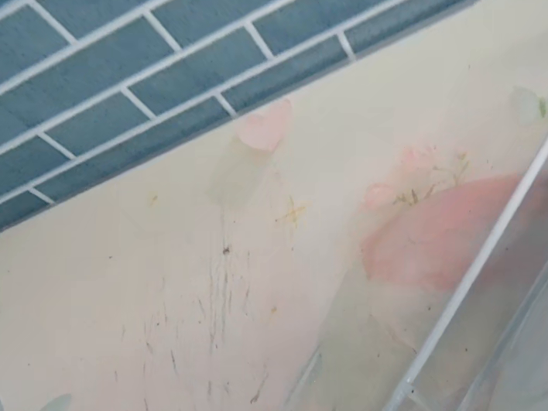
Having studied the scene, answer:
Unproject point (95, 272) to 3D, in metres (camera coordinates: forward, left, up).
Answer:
(0.507, 0.145, -0.060)

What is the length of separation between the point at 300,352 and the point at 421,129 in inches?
6.94

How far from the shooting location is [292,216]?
0.42 meters

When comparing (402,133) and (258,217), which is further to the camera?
(258,217)

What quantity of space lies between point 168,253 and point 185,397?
12.3 cm

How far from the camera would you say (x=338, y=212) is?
39.4 cm

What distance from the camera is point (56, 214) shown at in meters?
0.58

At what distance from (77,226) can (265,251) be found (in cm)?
21.4

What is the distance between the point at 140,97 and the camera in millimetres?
536

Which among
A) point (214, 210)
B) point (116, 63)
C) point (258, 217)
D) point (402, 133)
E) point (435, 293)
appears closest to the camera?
point (435, 293)

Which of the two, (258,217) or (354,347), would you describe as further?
(258,217)

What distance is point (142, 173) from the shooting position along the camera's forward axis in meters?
0.54

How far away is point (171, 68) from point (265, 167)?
0.396ft

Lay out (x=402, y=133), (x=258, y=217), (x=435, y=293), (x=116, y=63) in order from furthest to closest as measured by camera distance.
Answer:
(x=116, y=63), (x=258, y=217), (x=402, y=133), (x=435, y=293)

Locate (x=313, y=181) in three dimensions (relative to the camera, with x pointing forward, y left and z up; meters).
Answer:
(0.423, -0.033, 0.015)

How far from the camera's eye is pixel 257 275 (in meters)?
0.41

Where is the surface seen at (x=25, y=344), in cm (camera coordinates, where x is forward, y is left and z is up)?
(50.9, 20.2, -11.6)

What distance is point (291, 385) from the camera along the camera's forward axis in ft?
1.12

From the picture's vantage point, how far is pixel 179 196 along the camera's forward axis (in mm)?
497

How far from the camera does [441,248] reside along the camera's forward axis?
0.33 meters

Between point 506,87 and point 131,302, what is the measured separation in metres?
0.33

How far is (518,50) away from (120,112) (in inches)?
13.89

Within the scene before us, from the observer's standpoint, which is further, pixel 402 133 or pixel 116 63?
pixel 116 63
